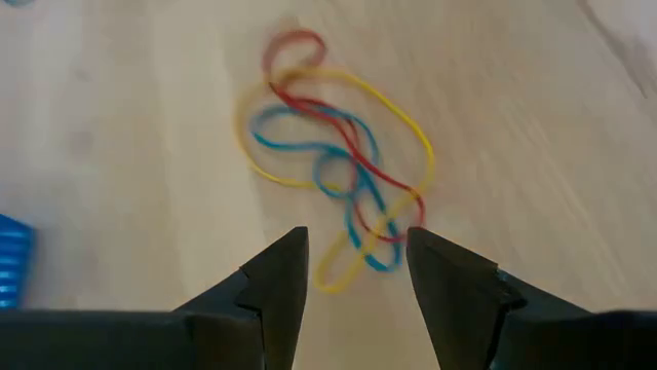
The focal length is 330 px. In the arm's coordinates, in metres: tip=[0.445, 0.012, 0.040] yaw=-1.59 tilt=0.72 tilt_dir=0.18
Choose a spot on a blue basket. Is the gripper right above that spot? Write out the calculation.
Blue basket: pixel (16, 232)
Spot straight below the gripper: (370, 263)
Gap right in the image ≈ -0.188 m
Gap up in the image ≈ 0.019 m
Image right, in the arm's axes = (cos(yaw), sin(yaw)) = (cos(-1.59), sin(-1.59)) = (-0.019, -1.000)
Image up, in the arm's axes = (-sin(yaw), cos(yaw)) = (1.000, -0.019)
Move = gap right · image right + gap up · image up = -0.188 · (-0.019, -1.000) + 0.019 · (1.000, -0.019) = (0.023, 0.188) m
Goal = tip + move = (0.445, 0.012) + (0.023, 0.188) = (0.468, 0.200) m
Length of the move = √(0.023² + 0.188²) = 0.189 m
Lined up (within 0.02 m)? 0.189 ≥ 0.02, so no
